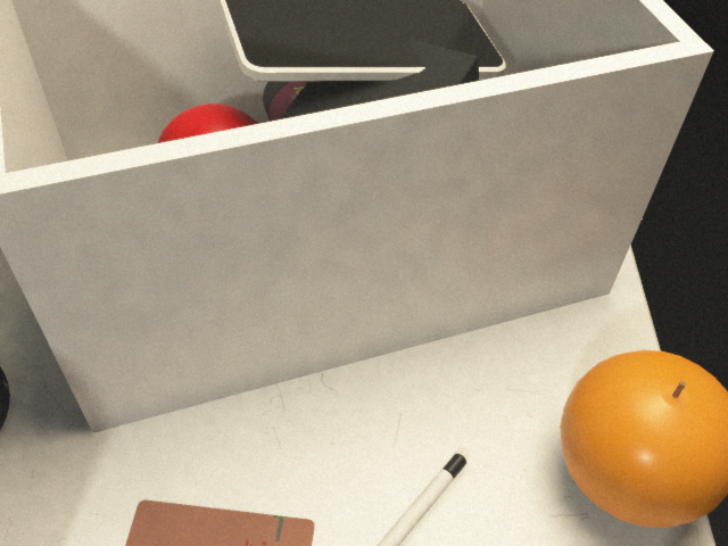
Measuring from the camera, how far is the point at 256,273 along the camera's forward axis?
1.164 ft

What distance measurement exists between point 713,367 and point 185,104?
3.164 feet

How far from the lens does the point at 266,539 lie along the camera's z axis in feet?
1.228

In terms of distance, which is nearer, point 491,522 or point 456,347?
point 491,522

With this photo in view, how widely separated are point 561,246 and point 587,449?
114 millimetres

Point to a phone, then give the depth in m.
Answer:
(350, 38), 0.431 m

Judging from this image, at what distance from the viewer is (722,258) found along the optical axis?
1326 mm

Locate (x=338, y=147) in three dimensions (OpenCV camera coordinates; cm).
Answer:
(-1.0, -4.9, 31.3)

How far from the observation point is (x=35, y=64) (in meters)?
0.453

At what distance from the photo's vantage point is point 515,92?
1.058 feet

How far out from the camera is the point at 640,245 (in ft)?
4.400

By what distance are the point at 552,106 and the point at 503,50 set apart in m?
0.189

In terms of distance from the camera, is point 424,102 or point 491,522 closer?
point 424,102

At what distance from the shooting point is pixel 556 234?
0.409 metres

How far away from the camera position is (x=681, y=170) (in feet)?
4.793

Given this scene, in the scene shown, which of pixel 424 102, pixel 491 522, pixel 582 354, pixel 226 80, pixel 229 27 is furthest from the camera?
pixel 226 80

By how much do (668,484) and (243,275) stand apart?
0.202 meters

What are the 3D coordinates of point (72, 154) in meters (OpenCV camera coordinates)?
(-0.185, -0.075, 0.507)
